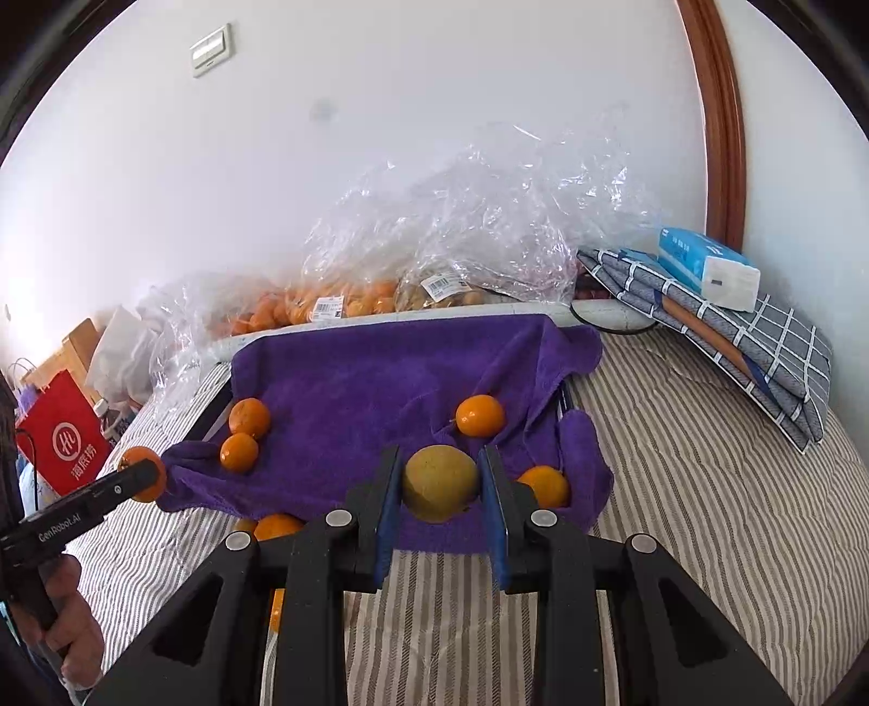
<question>To narrow the gap between the orange at 481,415 and the blue tissue pack by nudging only the blue tissue pack, which side of the blue tissue pack do you touch, right or left, in the camera's view?</question>
<answer>Right</answer>
<question>To tow the blue tissue pack closer to the centre of the photo, which side of it should the rope be tied to, right or left?</question>
<answer>Left</answer>
<question>With image rows numbered from the top starting at zero, is the row number of the orange at 481,415 smaller than that of the blue tissue pack?</question>
<answer>No</answer>
